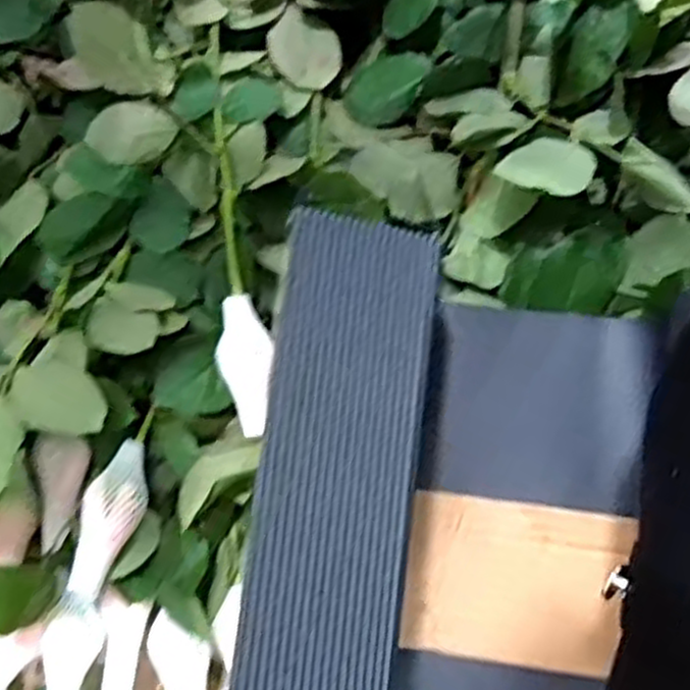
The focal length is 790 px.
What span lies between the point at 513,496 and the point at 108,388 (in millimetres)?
229

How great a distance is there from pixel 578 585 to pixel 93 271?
327 mm

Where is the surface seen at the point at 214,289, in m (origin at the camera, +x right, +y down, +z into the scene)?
(-0.080, -0.033, 0.478)

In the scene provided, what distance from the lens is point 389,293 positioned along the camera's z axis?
1.120 feet

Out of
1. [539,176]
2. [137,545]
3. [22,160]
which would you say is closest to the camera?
[539,176]

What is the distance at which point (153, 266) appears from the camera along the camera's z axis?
46.7 cm

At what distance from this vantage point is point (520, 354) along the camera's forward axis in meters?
0.45

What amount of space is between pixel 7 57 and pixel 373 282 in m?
0.30

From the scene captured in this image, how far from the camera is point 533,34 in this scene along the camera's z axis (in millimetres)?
501

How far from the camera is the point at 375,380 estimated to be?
0.34 meters

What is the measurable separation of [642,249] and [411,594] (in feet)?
0.74

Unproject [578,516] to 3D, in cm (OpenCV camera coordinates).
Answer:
(12.3, 9.0, 41.5)

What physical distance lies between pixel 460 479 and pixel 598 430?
0.08 metres

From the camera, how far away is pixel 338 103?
539 mm

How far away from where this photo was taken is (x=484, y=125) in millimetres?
453

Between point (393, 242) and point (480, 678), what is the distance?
0.23 meters

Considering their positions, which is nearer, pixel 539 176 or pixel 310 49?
pixel 539 176

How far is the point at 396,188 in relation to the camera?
0.49m

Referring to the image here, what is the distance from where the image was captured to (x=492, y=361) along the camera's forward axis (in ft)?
1.46

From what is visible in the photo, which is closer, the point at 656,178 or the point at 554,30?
the point at 656,178

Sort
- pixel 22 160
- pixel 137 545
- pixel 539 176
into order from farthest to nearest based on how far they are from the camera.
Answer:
pixel 22 160 > pixel 137 545 > pixel 539 176

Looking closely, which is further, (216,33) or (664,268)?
(216,33)

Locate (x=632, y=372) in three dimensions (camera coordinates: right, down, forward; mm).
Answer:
(158, 15, 438)
